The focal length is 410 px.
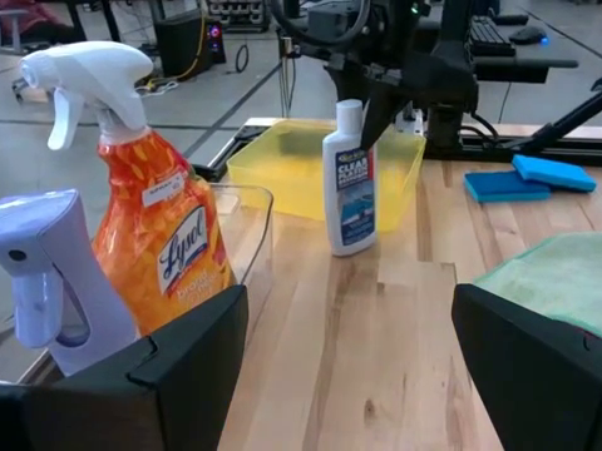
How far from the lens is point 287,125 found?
713 mm

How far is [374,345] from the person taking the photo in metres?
0.38

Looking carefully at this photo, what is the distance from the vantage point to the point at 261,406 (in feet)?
1.10

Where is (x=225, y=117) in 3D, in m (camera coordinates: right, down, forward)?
(-0.637, -0.913, 3.453)

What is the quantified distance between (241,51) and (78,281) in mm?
5690

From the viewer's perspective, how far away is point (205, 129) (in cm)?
326.0

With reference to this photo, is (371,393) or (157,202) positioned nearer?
(157,202)

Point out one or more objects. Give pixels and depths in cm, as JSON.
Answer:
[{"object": "small white bottle", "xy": [349, 178], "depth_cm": 44.2}]

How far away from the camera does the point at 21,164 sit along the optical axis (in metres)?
2.88

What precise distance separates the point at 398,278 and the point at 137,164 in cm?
29.4

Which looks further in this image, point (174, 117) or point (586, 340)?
point (174, 117)

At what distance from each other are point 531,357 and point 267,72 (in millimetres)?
4892

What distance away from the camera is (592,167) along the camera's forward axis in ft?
2.08

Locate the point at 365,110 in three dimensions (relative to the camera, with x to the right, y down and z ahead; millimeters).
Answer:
(67, -119, 419)

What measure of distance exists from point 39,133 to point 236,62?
8.206ft

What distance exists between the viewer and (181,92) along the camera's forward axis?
13.539 ft

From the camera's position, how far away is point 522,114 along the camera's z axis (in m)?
2.94

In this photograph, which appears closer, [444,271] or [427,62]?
[427,62]
